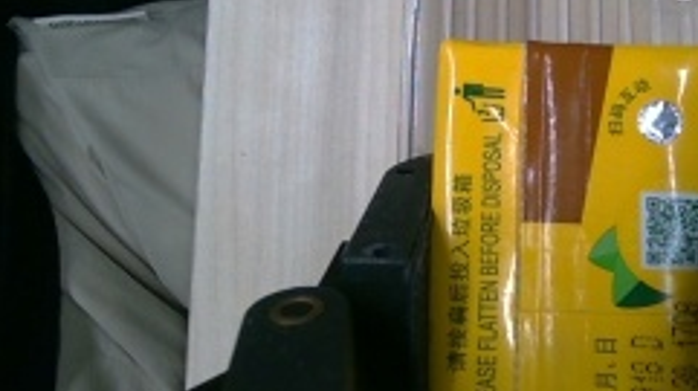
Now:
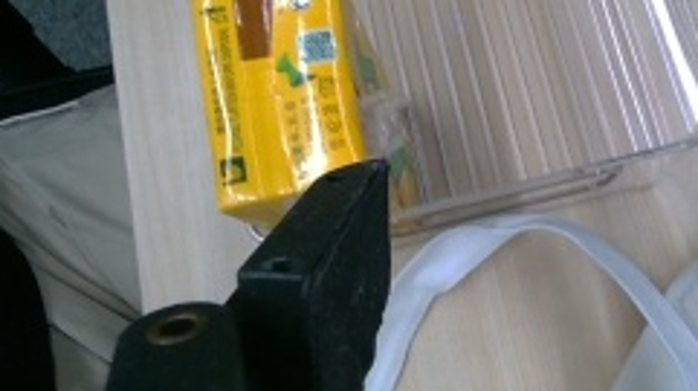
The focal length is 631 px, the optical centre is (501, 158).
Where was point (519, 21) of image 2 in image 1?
out of view
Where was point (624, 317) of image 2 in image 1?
out of view
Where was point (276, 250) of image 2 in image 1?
on the gripper
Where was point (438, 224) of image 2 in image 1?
hidden
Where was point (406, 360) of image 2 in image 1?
out of view
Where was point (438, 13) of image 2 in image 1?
hidden
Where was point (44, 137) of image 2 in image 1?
[98, 53]
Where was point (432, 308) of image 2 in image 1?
out of view
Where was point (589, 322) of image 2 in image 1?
out of view
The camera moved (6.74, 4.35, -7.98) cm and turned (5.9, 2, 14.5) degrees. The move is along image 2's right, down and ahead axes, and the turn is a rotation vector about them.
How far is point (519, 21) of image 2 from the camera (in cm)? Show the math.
In image 1: out of view, so can't triangulate
Depth by eye ≈ 29.2 cm
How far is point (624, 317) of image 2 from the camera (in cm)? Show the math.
In image 1: out of view, so can't triangulate
Depth by eye ≈ 25.9 cm
